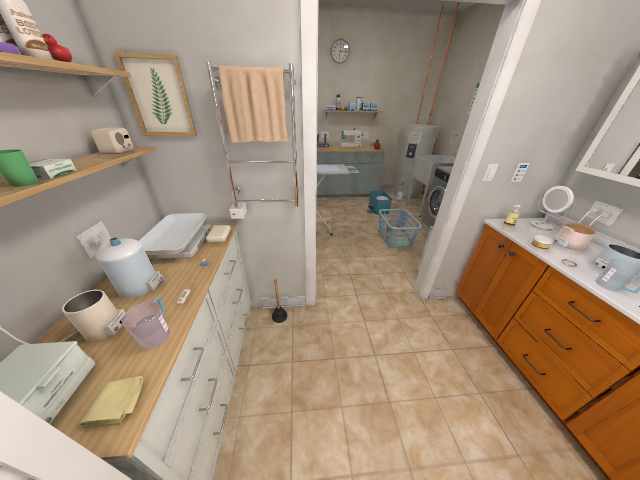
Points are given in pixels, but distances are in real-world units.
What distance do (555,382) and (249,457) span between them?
1.763 m

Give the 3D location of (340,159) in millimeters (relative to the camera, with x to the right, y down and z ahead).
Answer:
(357, -1402, 3925)

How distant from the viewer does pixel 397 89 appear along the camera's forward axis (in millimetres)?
3905

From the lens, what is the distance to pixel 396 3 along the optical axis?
10.366 ft

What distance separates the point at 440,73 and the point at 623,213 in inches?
127.83

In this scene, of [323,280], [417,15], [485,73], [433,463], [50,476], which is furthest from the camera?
[417,15]

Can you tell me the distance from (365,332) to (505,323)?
3.244 feet

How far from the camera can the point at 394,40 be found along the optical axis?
3.551 m

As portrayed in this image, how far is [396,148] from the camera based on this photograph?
4.430 metres

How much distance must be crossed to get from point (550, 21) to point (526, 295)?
4.941ft

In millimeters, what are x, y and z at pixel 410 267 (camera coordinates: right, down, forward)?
(1032, 314, 2570)

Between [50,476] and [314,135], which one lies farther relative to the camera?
[314,135]

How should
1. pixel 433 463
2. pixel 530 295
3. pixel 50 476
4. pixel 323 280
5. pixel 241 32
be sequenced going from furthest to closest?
pixel 323 280
pixel 530 295
pixel 433 463
pixel 241 32
pixel 50 476

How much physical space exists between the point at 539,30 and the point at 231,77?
158.8 centimetres

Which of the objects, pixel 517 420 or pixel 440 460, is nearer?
pixel 440 460

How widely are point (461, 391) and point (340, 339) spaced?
33.46 inches

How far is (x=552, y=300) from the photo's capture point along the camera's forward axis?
1298 millimetres

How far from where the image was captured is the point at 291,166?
55.66 inches

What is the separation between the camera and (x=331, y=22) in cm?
337.3

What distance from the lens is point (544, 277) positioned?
1333 mm

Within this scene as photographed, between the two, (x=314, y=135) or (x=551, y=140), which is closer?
(x=314, y=135)

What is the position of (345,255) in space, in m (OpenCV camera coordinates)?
(0.311, 0.189, 2.745)

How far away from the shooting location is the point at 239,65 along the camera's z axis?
113.0cm
